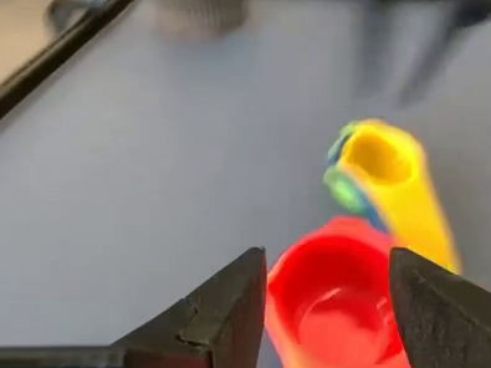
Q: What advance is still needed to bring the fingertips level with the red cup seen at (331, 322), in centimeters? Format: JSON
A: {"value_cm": 8.8}
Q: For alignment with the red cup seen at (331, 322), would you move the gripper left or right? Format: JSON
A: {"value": "right"}
